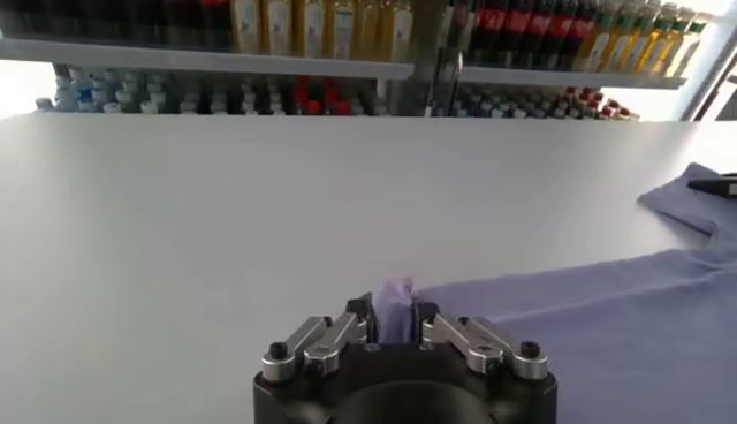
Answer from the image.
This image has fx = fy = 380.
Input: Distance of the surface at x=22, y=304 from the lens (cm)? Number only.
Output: 20
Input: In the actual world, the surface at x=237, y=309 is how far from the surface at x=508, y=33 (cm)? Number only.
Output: 106
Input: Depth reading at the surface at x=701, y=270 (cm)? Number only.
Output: 29
